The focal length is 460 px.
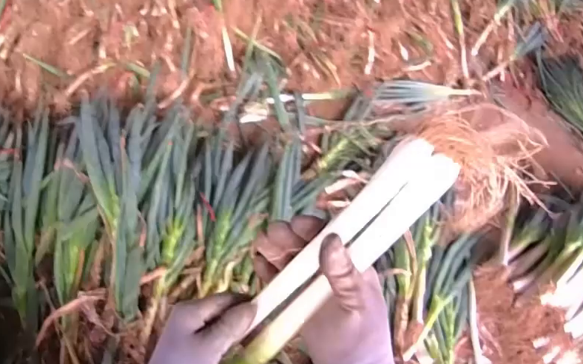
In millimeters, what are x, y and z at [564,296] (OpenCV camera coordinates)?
(755, 292, 1043)

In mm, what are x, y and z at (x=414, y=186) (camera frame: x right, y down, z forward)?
(92, 3, 329)

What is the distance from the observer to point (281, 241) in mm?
359

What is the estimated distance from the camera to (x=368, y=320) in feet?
1.058

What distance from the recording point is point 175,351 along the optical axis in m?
0.332

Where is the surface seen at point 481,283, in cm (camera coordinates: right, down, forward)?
(53.5, 27.0, 116.2)

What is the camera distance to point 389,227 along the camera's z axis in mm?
338

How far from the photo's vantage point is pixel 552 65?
2.338 metres

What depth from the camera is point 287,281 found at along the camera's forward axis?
36.9 centimetres

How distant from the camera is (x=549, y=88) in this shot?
7.269ft

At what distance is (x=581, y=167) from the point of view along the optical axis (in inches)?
71.99

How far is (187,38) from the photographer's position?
152.3 cm
